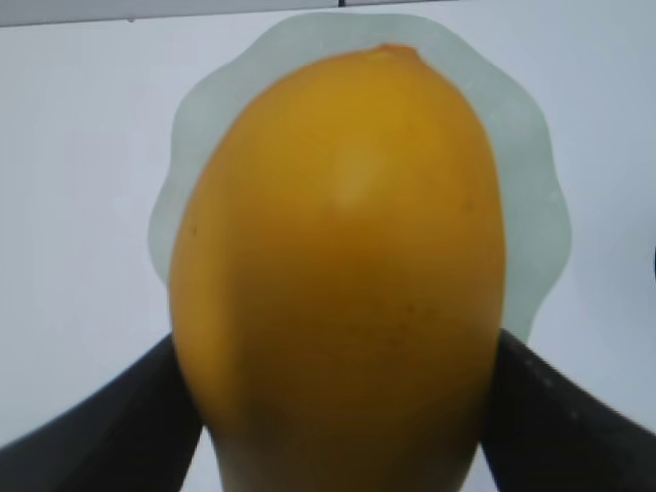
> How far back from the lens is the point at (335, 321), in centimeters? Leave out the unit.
7.4
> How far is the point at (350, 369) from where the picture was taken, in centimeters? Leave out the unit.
7.6
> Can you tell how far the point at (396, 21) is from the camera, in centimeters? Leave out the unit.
33.3
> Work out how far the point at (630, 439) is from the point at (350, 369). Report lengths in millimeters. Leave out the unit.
42
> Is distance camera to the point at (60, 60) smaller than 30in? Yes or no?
yes
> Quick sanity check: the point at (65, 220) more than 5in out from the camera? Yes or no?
yes
